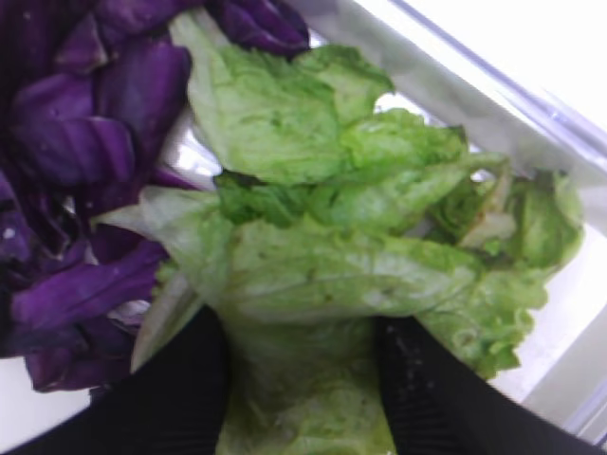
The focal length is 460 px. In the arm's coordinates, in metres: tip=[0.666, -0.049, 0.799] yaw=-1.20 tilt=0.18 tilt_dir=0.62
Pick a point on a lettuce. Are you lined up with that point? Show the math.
Lettuce: at (313, 266)
Spot straight below the gripper: (305, 341)
Error right in the image ~ 0.002 m
Error up in the image ~ 0.028 m
Image right, in the arm's axes = (cos(yaw), sin(yaw)) = (cos(-1.20), sin(-1.20)) = (0.362, -0.932)
Image up, in the arm's axes = (-sin(yaw), cos(yaw)) = (0.932, 0.362)
Move = error right * image right + error up * image up = 0.002 * (0.362, -0.932) + 0.028 * (0.932, 0.362) = (0.027, 0.008) m
Goal = tip + move = (0.666, -0.049) + (0.027, 0.008) = (0.693, -0.041) m
Distance to move = sqrt(0.027**2 + 0.008**2) = 0.028 m
Lined up (within 0.02 m)? 0.028 >= 0.02, so no
